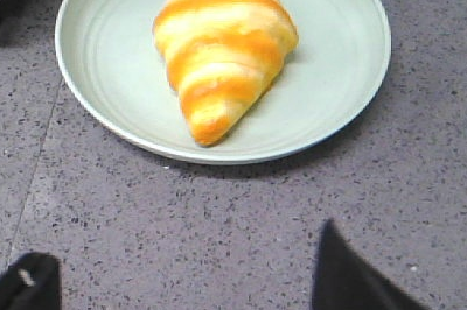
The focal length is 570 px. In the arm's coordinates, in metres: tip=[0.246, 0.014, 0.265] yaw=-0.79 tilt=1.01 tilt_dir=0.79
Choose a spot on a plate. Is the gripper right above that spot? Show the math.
Plate: pixel (107, 55)
Spot straight below the gripper: below the image
Offset right in the image ~ -0.049 m
Offset up in the image ~ 0.212 m
Image right, in the arm's axes = (cos(yaw), sin(yaw)) = (cos(-0.79), sin(-0.79)) = (0.704, -0.710)
Image up, in the arm's axes = (-sin(yaw), cos(yaw)) = (0.710, 0.704)
Move = offset right * image right + offset up * image up = -0.049 * (0.704, -0.710) + 0.212 * (0.710, 0.704) = (0.116, 0.184) m
Goal = tip + move = (0.246, 0.014) + (0.116, 0.184) = (0.362, 0.198) m
Length of the move = sqrt(0.116**2 + 0.184**2) = 0.218 m
Lined up (within 0.02 m)? 0.218 >= 0.02, so no
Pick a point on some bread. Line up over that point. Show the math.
Bread: pixel (222, 36)
Spot straight below the gripper: below the image
Offset right in the image ~ 0.020 m
Offset up in the image ~ 0.185 m
Image right, in the arm's axes = (cos(yaw), sin(yaw)) = (cos(-0.79), sin(-0.79)) = (0.704, -0.710)
Image up, in the arm's axes = (-sin(yaw), cos(yaw)) = (0.710, 0.704)
Move = offset right * image right + offset up * image up = 0.020 * (0.704, -0.710) + 0.185 * (0.710, 0.704) = (0.145, 0.116) m
Goal = tip + move = (0.246, 0.014) + (0.145, 0.116) = (0.391, 0.130) m
Length of the move = sqrt(0.145**2 + 0.116**2) = 0.186 m
Lined up before the move (within 0.02 m)? 0.186 >= 0.02, so no
